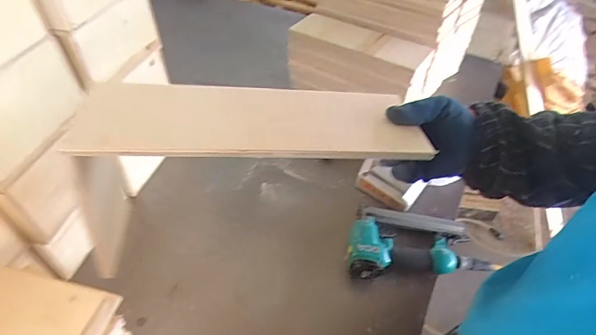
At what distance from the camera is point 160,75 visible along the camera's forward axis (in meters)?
0.79

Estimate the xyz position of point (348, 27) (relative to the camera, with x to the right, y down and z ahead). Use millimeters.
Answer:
(130, -365, 1001)

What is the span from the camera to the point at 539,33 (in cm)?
177.7

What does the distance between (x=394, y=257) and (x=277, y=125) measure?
364mm

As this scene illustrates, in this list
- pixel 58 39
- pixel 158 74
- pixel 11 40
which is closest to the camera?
pixel 11 40

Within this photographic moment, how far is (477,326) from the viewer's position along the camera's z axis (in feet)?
1.16

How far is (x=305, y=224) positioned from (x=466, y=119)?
1.424 ft

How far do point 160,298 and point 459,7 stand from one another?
96.0 cm

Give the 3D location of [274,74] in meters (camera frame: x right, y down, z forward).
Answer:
(-0.073, -0.295, 1.212)

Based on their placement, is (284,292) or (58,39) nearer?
(58,39)

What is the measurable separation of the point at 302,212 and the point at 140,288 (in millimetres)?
339

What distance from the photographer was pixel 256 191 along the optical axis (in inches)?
32.17

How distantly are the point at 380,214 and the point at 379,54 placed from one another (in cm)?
40.8

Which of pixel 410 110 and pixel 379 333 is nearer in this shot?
pixel 410 110

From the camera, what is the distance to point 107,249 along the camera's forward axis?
17.56 inches

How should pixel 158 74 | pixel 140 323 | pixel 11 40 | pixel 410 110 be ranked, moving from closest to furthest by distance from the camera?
pixel 410 110 → pixel 11 40 → pixel 140 323 → pixel 158 74

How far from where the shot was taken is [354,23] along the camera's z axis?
1.02 m

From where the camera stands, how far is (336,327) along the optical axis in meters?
0.65

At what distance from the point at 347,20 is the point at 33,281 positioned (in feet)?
2.97

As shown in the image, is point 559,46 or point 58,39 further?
point 559,46

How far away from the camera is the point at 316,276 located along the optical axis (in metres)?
0.72

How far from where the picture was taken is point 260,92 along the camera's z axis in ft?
1.46

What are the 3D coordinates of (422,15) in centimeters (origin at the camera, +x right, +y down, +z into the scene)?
(29.8, -36.4, 92.2)
